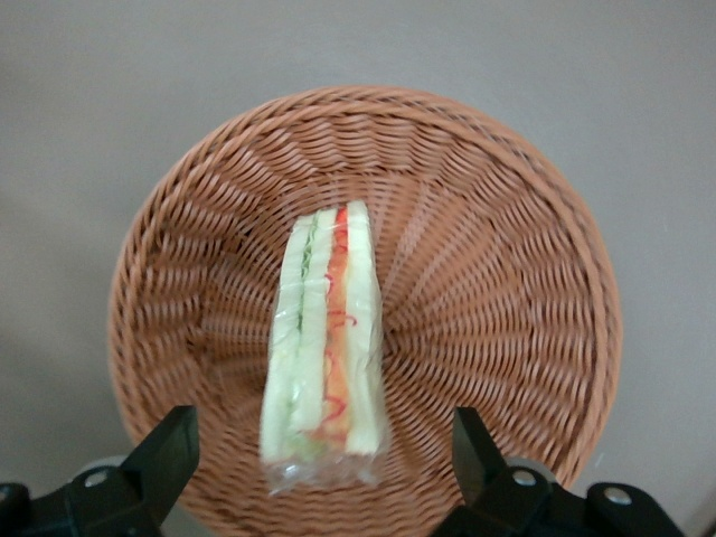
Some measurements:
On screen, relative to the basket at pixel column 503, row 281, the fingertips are lower.
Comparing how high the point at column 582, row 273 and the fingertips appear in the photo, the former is higher.
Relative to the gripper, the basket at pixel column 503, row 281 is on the right.
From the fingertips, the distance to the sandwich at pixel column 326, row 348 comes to 4 cm.
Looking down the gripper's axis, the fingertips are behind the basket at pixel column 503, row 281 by 12 cm.
